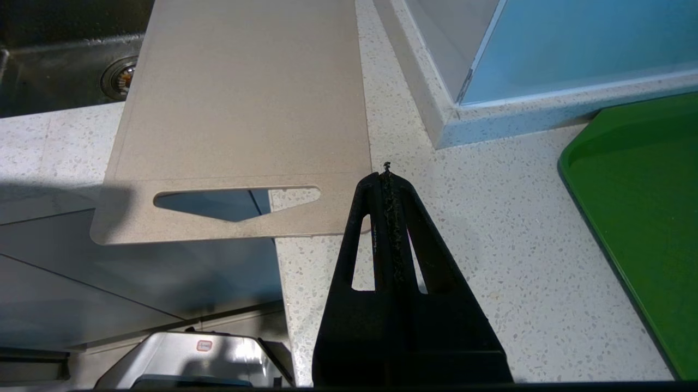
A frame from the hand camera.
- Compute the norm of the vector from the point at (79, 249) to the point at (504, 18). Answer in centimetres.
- approx. 54 cm
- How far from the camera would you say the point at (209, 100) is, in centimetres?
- approx. 37 cm
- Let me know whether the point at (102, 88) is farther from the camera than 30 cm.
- yes
